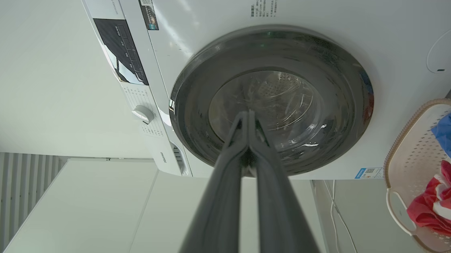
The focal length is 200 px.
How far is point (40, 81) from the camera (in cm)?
116.4
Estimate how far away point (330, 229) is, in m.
1.218
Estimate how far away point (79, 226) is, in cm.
121.0
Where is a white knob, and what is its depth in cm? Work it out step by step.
Location: (141, 111)
Opposite edges: (135, 107), (151, 120)
Apparent size = √((151 - 135)² + (120 - 107)²) = 21 px
Real size ≈ 5.3 cm
Distance = focal length × real size / apparent size = 200 × 5.3 / 21 = 50.5 cm
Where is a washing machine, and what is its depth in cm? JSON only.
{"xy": [323, 47], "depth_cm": 35.8}
